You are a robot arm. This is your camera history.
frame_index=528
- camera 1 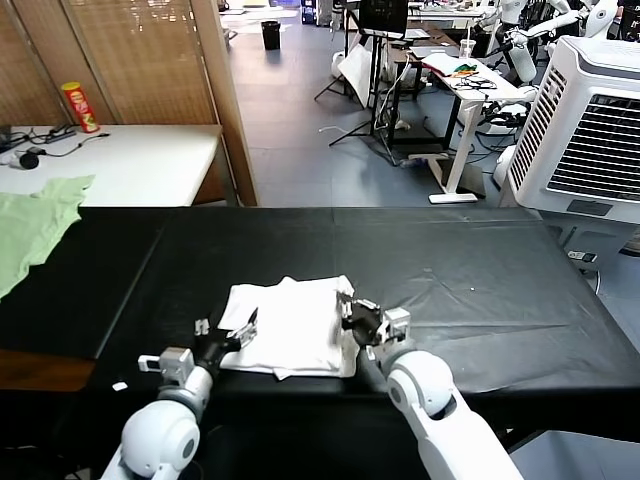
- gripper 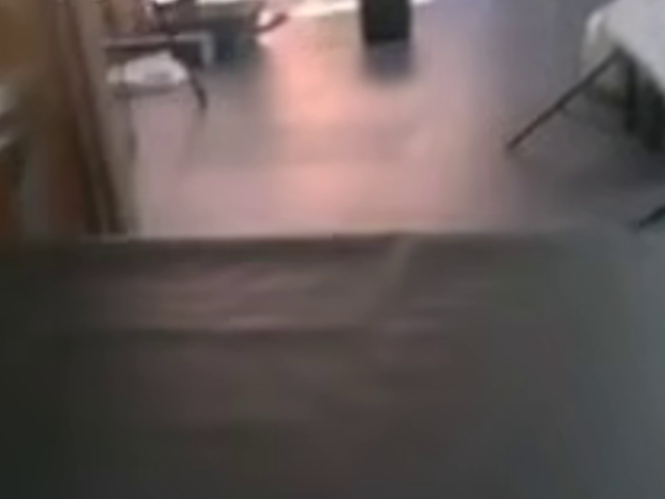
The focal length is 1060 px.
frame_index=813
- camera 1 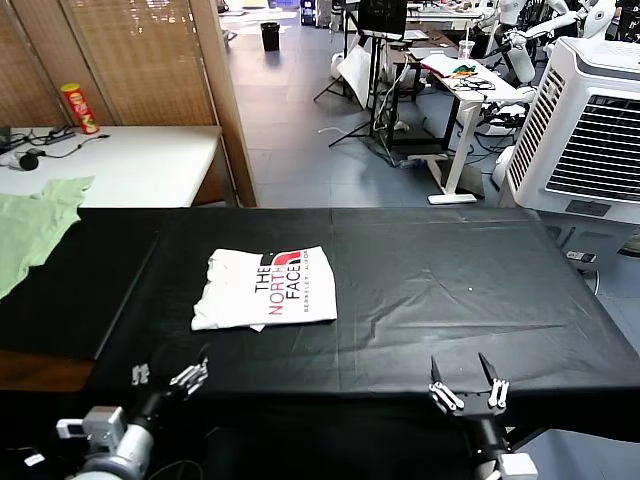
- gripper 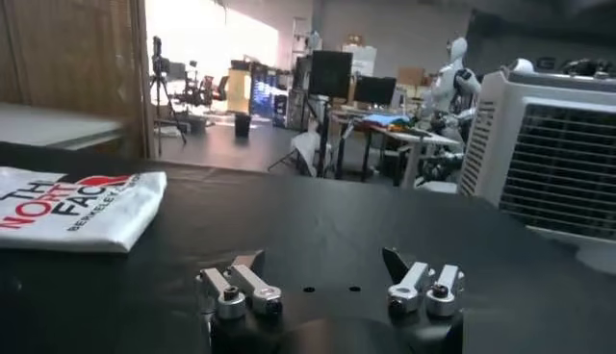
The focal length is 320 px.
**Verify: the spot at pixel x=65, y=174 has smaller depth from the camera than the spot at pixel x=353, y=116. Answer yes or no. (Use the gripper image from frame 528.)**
yes

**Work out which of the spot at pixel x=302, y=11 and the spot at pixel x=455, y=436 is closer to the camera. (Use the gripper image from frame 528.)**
the spot at pixel x=455, y=436

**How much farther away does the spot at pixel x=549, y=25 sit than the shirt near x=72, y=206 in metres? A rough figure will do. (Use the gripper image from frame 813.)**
roughly 5.7 m

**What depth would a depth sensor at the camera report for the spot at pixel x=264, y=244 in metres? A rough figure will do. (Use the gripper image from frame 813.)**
roughly 0.5 m

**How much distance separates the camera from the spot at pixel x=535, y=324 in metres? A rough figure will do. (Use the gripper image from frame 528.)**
roughly 0.5 m

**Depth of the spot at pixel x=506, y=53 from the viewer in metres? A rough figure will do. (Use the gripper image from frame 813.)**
roughly 6.3 m

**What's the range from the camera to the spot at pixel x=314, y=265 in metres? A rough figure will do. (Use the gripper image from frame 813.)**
roughly 0.4 m

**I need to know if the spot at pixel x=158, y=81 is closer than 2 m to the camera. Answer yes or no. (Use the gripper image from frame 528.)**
no

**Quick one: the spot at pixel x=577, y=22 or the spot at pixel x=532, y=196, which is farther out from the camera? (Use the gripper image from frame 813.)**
the spot at pixel x=577, y=22

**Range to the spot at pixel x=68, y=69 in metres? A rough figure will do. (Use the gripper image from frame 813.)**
roughly 1.4 m

